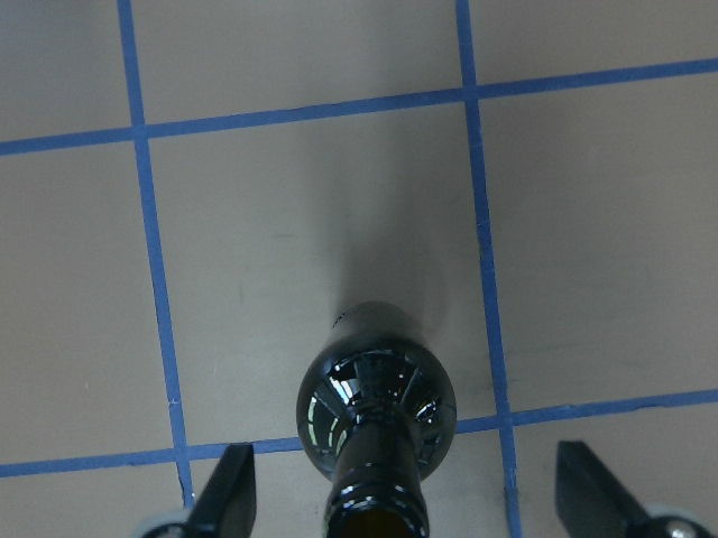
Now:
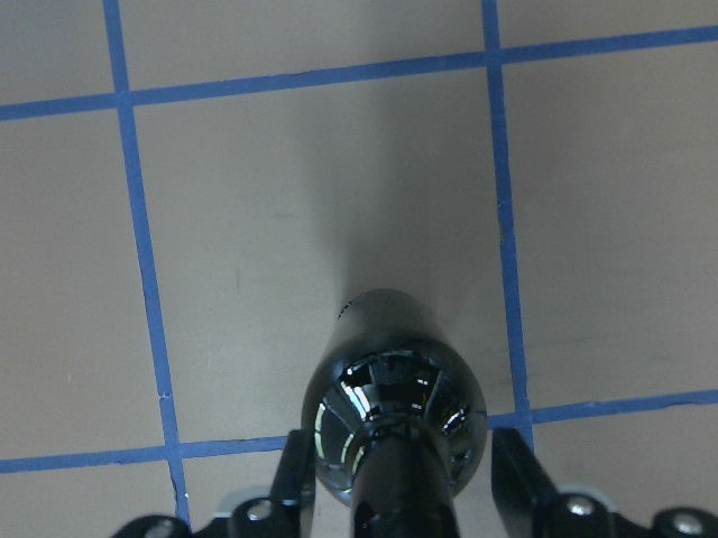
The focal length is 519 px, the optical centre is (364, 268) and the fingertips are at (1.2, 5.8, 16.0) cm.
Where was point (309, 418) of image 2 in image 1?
[302, 410]
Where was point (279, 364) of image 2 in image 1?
[279, 371]
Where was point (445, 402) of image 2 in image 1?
[420, 394]
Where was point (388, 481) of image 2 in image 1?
[365, 457]
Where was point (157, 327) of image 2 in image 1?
[167, 338]
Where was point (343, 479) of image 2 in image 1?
[333, 462]
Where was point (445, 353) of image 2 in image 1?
[421, 353]
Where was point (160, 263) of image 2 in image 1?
[171, 280]
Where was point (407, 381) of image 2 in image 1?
[387, 375]
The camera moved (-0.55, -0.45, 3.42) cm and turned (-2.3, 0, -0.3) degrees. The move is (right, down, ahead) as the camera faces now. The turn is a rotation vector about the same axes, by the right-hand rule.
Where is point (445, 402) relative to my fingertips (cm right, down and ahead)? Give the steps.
Match in image 1: (420, 394)
Lens distortion: small
With the camera's turn undone = (420, 394) rotated by (2.3, 0, 0.3) degrees = (419, 372)
Disparity in y = 372 - 402 = -30 px
Pixels from centre = 372 - 268 = 104 px
Depth = (focal length × move down - pixels from centre × move ahead) / disparity = (519 × (-0.45) - 104 × 3.42) / (-30) = (-233.55 - 355.68) / (-30) = -589.23 / (-30) = 19.6 cm
Right of the camera = (x - centre x) × depth / focal length = (445 - 364) × 19.6 / 519 = 3.1 cm
Down from the camera = (y - centre y) × depth / focal length = (402 - 268) × 19.6 / 519 = 5.1 cm
From the fingertips = (right, down, depth) - fingertips = (3.1, 5.1, 19.6) - (1.2, 5.8, 16.0) = (1.9, -0.7, 3.6) cm
Between the fingers? no
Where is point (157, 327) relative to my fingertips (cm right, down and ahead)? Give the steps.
Match in image 1: (167, 338)
Lens distortion: small
With the camera's turn undone = (167, 338) rotated by (2.3, 0, 0.3) degrees = (168, 316)
Disparity in x = 168 - 157 = 11 px
Pixels from centre = 168 - 364 = -196 px
Depth = (focal length × move right - pixels from centre × move ahead) / disparity = (519 × (-0.55) - (-196) × 3.42) / 11 = (-285.45 - (-670.32)) / 11 = 384.87 / 11 = 35.0 cm
Right of the camera = (x - centre x) × depth / focal length = (157 - 364) × 35.0 / 519 = -14.0 cm
Down from the camera = (y - centre y) × depth / focal length = (327 - 268) × 35.0 / 519 = 4.0 cm
From the fingertips = (right, down, depth) - fingertips = (-14.0, 4.0, 35.0) - (1.2, 5.8, 16.0) = (-15.2, -1.8, 19.0) cm
Between the fingers? no
